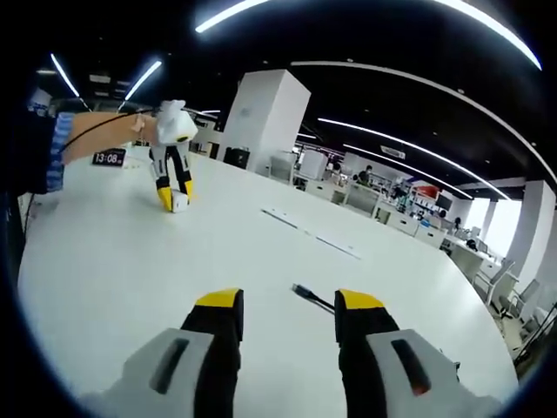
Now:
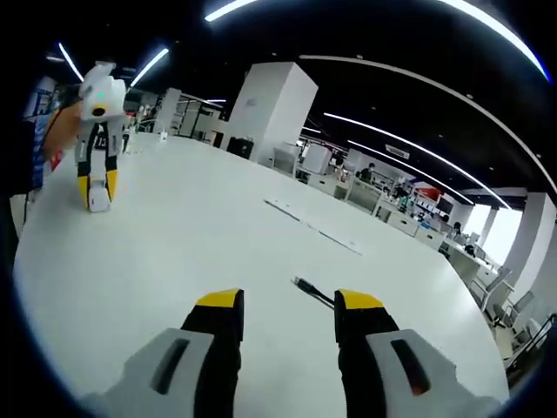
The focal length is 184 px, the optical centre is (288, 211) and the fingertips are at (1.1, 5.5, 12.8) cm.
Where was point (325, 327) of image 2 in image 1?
[324, 332]
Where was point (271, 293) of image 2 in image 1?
[269, 300]
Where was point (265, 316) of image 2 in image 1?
[265, 323]
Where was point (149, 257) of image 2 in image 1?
[150, 267]
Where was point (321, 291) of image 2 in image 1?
[318, 296]
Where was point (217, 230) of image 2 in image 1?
[215, 241]
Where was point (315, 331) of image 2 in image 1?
[314, 336]
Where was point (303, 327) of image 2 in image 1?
[302, 333]
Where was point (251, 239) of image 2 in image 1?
[250, 248]
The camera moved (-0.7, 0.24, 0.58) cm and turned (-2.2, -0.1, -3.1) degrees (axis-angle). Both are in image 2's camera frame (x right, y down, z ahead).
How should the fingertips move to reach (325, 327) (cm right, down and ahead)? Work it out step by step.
Match in image 1: (324, 332)
Lens distortion: too large to triangulate
Depth ~ 16.5 cm
Right of the camera ~ 3.9 cm
Down from the camera ~ 12.3 cm
Offset = (right, down, depth) - fingertips = (3.9, 12.3, 16.5) - (1.1, 5.5, 12.8) = (2.8, 6.8, 3.7) cm
If I closed now, would that point be between the fingertips? no
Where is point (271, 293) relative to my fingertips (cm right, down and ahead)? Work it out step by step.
Match in image 1: (269, 300)
Lens distortion: small
Corrected for the turn = (269, 300) rotated by (2.2, 0.1, 3.1) degrees = (265, 290)
Parallax in x = 265 - 271 = -6 px, too small to triangulate
Depth ~ 19.4 cm
Right of the camera ~ -2.0 cm
Down from the camera ~ 9.2 cm
Offset = (right, down, depth) - fingertips = (-2.0, 9.2, 19.4) - (1.1, 5.5, 12.8) = (-3.1, 3.7, 6.6) cm
If I closed now, would that point be between the fingertips? no
